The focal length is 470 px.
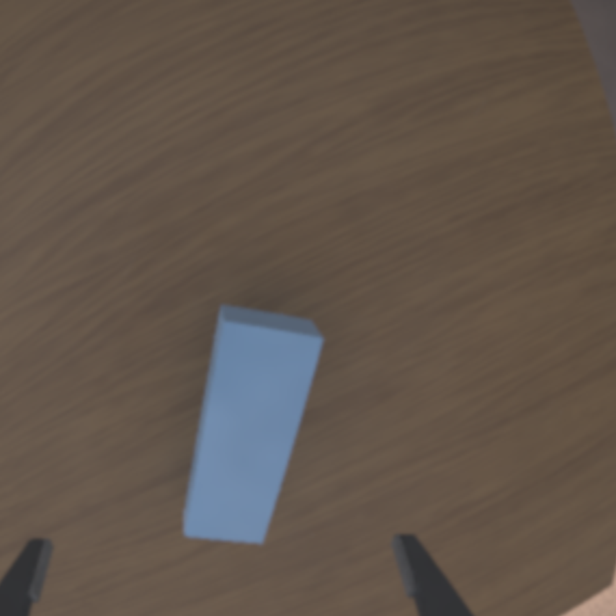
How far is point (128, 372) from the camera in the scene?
0.183 m

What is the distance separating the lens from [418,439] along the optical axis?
22.3 centimetres

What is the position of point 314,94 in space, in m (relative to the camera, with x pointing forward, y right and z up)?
(0.168, 0.005, 0.081)

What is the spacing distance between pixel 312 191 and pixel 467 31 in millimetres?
100

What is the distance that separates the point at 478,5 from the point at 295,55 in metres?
0.086

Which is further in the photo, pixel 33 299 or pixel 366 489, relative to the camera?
pixel 366 489

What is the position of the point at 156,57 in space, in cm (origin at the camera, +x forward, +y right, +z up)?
(15.2, -4.9, 9.5)

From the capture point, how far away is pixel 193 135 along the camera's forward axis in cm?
16.3

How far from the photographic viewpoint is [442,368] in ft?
0.700

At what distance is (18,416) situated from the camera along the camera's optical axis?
0.177 meters

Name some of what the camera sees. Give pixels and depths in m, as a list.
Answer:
- block (249,422): 0.177 m

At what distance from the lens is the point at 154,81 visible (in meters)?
0.154

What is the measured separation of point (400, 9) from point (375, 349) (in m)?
0.144

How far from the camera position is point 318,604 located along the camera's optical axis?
0.249 metres

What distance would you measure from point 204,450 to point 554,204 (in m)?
0.193

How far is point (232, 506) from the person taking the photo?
7.40 inches
